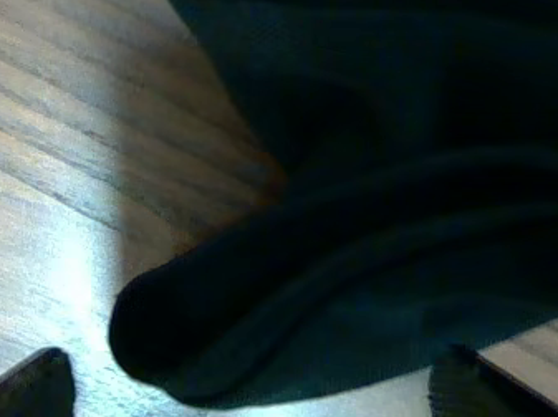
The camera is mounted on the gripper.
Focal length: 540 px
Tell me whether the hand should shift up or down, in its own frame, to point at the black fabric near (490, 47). up
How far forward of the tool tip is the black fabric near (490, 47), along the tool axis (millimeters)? 28 millimeters
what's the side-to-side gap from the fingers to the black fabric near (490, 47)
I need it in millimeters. 44 millimeters right
